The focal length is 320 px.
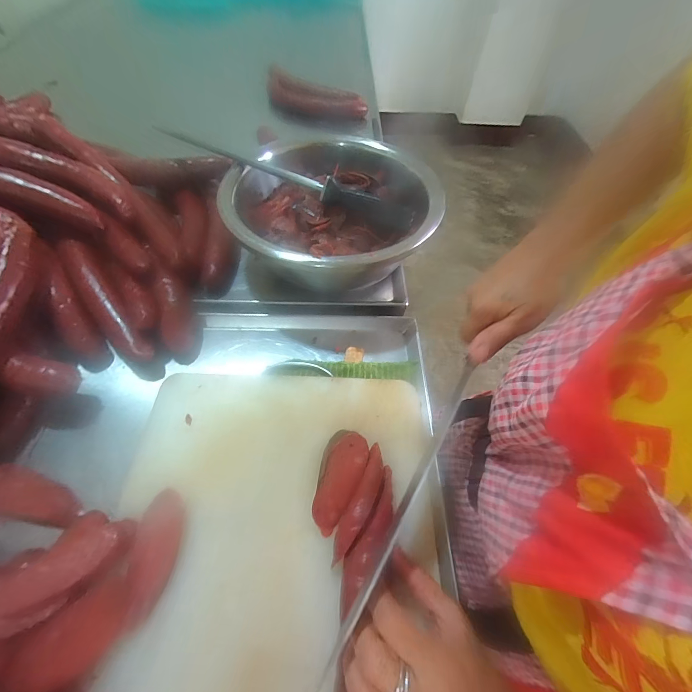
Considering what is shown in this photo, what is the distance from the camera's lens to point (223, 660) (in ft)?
0.819

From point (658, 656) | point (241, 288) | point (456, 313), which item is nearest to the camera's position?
point (658, 656)

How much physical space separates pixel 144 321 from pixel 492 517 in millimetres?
399

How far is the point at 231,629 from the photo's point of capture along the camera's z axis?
0.261m

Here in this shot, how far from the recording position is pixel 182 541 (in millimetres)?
288

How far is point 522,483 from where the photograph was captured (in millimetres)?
211

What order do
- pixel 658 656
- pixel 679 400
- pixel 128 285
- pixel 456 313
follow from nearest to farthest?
pixel 658 656, pixel 679 400, pixel 128 285, pixel 456 313

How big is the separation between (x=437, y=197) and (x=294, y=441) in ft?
1.230

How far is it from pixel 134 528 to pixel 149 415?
11.6cm

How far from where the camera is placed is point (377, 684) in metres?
0.190

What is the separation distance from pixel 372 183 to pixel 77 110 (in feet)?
2.954

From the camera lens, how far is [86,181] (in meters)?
0.425

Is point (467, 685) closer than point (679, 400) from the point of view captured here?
No

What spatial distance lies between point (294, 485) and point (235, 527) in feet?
0.202

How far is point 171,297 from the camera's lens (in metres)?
0.396

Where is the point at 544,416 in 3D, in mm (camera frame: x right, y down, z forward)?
(107, 38, 175)

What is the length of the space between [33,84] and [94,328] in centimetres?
84.8

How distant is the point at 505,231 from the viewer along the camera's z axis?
7.126 ft

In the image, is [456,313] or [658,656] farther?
[456,313]

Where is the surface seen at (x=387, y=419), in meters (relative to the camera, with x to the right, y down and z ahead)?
(0.046, 0.082, 0.358)

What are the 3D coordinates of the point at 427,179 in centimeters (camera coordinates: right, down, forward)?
(11.4, -23.2, 45.1)

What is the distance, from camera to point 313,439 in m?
0.339

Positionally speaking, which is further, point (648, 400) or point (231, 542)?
point (231, 542)
